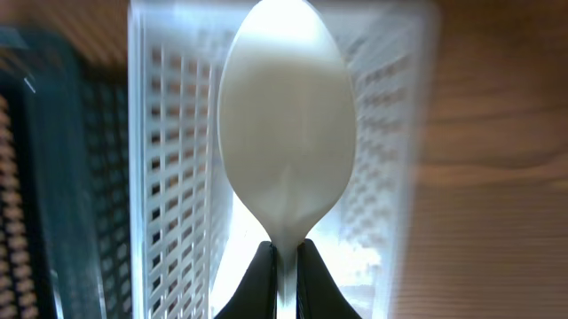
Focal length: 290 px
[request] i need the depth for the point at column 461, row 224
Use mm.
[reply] Approx. 212 millimeters
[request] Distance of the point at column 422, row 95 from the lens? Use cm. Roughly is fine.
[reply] Approx. 20 centimeters
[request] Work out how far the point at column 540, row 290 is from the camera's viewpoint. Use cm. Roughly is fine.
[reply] Approx. 21 centimeters
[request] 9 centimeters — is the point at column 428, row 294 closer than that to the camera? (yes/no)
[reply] No
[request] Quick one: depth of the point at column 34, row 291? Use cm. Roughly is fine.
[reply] Approx. 24 centimeters
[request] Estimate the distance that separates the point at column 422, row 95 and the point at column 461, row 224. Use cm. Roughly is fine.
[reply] Approx. 10 centimeters
